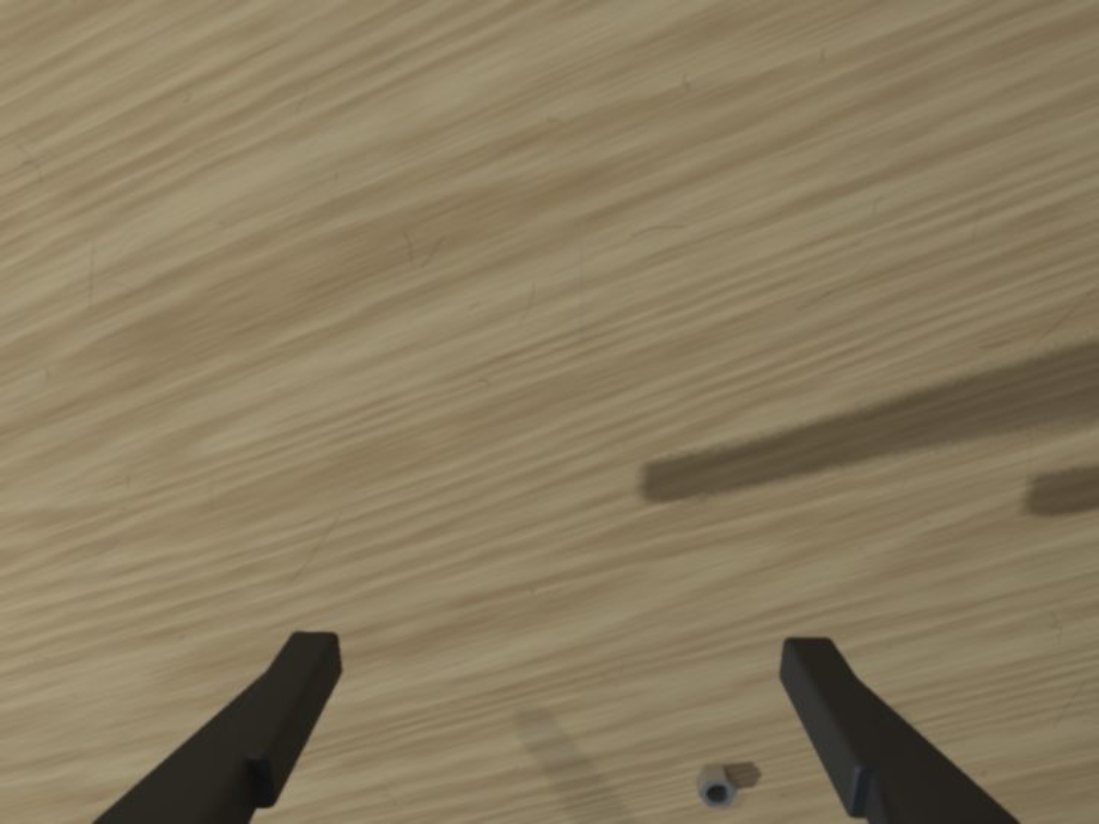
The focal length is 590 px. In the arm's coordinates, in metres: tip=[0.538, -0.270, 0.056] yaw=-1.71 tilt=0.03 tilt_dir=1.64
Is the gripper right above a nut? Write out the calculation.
Nut: at (718, 792)
Spot straight below the gripper: (565, 544)
Error right in the image ≈ 0.044 m
Error up in the image ≈ -0.079 m
Image right, in the arm's axes = (cos(yaw), sin(yaw)) = (cos(-1.71), sin(-1.71)) = (-0.139, -0.990)
Image up, in the arm's axes = (-sin(yaw), cos(yaw)) = (0.990, -0.139)
Move = error right × image right + error up × image up = 0.044 × (-0.139, -0.990) + (-0.079) × (0.990, -0.139) = (-0.084, -0.033) m
Goal = tip + move = (0.538, -0.270) + (-0.084, -0.033) = (0.454, -0.303) m
Length of the move = √((-0.084)² + (-0.033)²) = 0.090 m
Lined up (within 0.02 m)? 0.090 ≥ 0.02, so no
